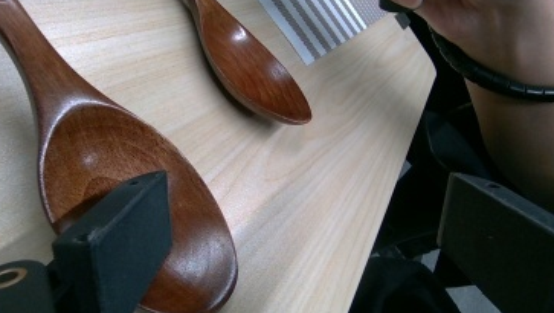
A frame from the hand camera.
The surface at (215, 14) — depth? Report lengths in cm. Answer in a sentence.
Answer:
In camera coordinates, the surface at (215, 14) has a depth of 15.3 centimeters.
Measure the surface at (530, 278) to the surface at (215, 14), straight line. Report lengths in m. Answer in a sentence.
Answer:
distance from the surface at (530, 278) to the surface at (215, 14) is roughly 0.148 meters
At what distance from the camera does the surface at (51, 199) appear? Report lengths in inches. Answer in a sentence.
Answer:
The distance between the lens and the surface at (51, 199) is 3.0 inches.
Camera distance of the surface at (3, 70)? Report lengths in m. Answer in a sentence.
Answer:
In this image, the depth of the surface at (3, 70) is roughly 0.094 meters.
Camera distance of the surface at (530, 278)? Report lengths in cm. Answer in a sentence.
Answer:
From where the picture was taken, the surface at (530, 278) is about 6.5 centimeters away.
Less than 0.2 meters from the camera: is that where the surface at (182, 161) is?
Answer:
Yes
